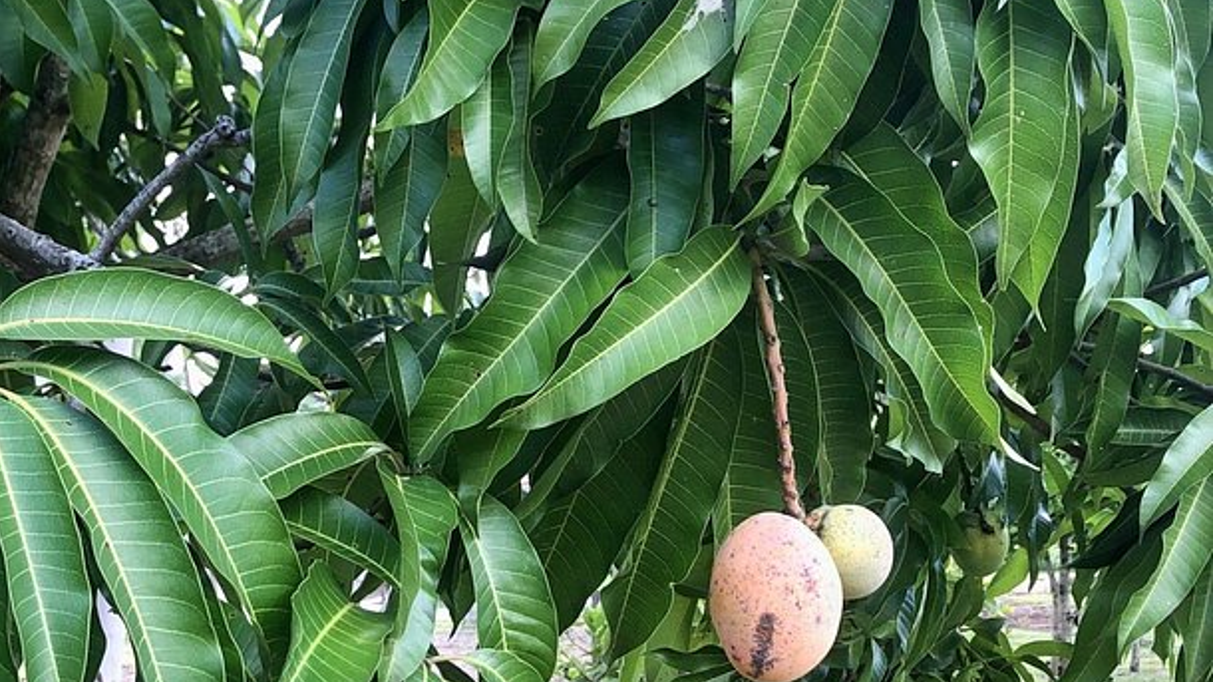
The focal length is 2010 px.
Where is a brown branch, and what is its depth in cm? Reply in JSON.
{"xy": [776, 386], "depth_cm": 114.0}
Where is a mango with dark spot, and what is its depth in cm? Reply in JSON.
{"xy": [774, 599], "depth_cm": 111.7}
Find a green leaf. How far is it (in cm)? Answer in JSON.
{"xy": [1130, 10], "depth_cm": 104.6}
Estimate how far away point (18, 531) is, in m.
0.971
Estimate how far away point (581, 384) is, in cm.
108.5
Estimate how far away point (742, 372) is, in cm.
124.7
